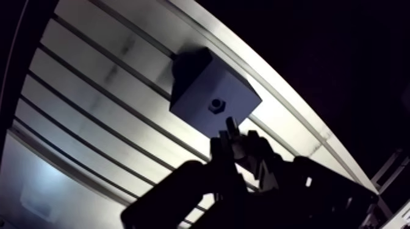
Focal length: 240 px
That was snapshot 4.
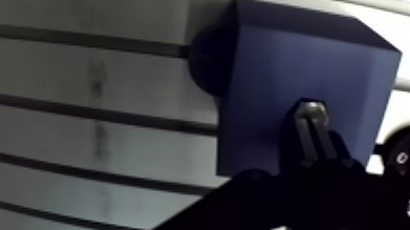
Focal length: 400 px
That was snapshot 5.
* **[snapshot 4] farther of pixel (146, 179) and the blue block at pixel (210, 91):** pixel (146, 179)
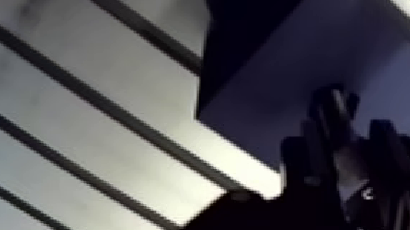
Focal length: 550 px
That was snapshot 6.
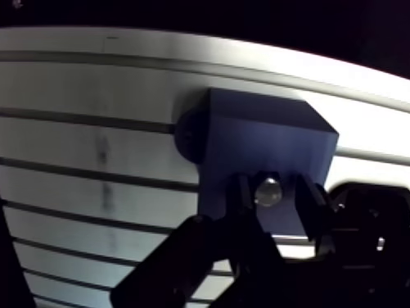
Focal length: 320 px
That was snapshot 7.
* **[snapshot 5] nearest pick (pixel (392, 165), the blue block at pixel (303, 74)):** blue block at pixel (303, 74)
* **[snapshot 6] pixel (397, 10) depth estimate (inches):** 9
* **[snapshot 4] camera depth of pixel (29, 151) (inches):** 14
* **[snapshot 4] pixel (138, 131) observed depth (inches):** 14
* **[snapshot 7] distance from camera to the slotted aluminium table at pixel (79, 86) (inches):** 9
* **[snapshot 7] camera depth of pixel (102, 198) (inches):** 11
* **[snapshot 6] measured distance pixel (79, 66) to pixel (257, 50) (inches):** 5
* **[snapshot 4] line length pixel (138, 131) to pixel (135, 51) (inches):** 5
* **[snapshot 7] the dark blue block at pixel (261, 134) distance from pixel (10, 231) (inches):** 12
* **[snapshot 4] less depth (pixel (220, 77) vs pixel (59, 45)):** pixel (220, 77)
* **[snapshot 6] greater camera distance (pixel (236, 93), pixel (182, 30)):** pixel (182, 30)
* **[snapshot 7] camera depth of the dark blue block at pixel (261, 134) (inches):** 7
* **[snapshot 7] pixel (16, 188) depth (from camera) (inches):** 11
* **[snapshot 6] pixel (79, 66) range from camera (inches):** 11
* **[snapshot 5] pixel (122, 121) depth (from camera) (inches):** 11
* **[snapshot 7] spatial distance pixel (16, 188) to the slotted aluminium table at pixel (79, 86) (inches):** 5
